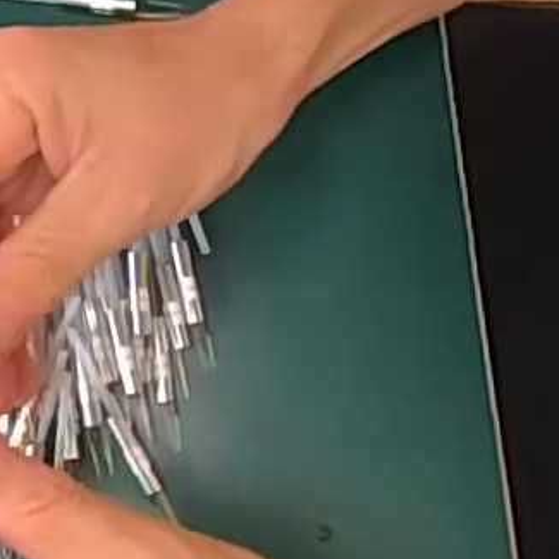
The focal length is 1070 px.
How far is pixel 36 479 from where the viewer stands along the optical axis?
23.5cm

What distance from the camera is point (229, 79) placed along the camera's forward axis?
0.924ft

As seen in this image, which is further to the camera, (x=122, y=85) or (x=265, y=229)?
(x=265, y=229)

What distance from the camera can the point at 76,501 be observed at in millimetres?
237

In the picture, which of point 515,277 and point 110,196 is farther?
point 515,277

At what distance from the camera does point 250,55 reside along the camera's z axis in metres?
0.28

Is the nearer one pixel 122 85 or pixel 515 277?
pixel 122 85

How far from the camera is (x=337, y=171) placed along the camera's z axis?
1.202 ft

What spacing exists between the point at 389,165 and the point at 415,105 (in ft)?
0.07

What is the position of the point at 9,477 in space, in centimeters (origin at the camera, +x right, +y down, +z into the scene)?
(-5.9, 4.3, 23.3)

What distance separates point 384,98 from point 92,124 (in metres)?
0.13

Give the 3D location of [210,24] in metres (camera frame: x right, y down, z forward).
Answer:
(-0.019, -0.069, 0.290)

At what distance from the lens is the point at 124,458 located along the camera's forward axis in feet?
1.14

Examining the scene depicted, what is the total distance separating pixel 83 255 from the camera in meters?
0.27

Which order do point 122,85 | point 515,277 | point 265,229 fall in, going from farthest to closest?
point 515,277 → point 265,229 → point 122,85

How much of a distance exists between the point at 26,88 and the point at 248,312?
13.0cm

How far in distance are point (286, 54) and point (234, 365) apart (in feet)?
0.37

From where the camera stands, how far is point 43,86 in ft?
0.84

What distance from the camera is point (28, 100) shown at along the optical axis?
255 millimetres

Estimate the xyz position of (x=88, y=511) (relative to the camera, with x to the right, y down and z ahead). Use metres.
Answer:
(-0.042, 0.051, 0.236)

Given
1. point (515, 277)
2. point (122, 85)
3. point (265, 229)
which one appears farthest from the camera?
point (515, 277)

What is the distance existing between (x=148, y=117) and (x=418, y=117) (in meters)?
0.13
